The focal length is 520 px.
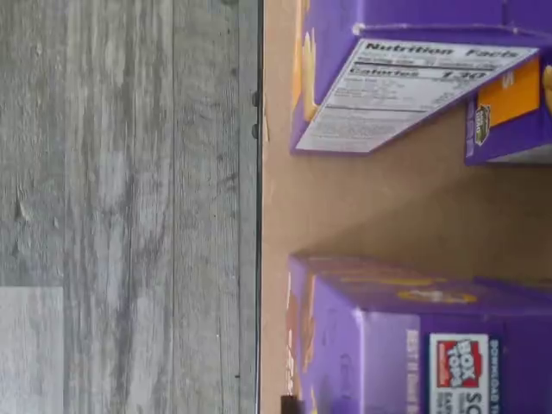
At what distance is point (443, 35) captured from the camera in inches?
4.49

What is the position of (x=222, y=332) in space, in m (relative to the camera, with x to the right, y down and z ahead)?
(-0.044, 0.084, 0.376)

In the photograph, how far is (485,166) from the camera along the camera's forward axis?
31.3 cm

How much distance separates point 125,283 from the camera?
1.219 ft

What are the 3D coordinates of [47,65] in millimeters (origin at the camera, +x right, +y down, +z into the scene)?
(-167, -107, 370)

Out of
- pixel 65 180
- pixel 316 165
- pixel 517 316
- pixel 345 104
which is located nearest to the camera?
pixel 517 316

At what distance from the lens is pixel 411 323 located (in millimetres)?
110

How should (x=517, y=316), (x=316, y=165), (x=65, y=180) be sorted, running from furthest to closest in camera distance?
(x=65, y=180) > (x=316, y=165) > (x=517, y=316)

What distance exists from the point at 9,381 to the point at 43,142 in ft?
0.55

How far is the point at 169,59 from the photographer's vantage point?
14.79 inches

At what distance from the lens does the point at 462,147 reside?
314mm

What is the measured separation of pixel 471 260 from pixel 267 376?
0.460 feet

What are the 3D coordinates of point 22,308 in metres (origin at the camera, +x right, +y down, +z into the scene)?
(-0.182, 0.064, 0.367)

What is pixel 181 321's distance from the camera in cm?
37.4

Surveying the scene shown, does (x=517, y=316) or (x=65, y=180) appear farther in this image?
(x=65, y=180)

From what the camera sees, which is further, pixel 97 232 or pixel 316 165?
pixel 97 232

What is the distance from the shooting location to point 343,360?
5.01 inches

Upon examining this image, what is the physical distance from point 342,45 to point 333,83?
2.7 centimetres

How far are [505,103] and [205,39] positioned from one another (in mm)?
216

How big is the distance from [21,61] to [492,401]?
1.230 ft

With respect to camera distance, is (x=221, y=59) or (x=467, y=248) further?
(x=221, y=59)

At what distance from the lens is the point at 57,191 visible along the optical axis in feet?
1.21

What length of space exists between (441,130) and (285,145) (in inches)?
3.69
